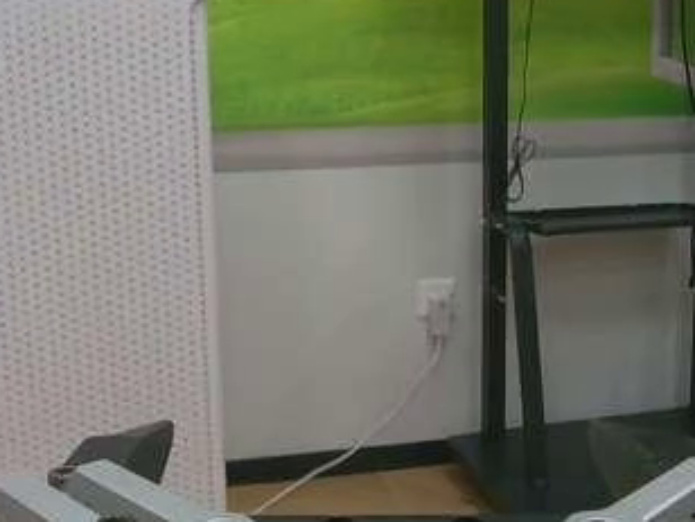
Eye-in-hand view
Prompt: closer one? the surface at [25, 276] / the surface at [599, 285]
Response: surface at [25, 276]

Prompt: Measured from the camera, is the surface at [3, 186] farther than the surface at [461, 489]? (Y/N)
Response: N

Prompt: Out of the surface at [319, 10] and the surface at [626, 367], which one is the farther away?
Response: surface at [626, 367]

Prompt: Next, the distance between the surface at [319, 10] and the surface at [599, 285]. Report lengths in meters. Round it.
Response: 0.9

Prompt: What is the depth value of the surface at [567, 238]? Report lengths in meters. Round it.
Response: 2.0

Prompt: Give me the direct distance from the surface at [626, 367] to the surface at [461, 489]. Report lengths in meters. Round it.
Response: 0.5

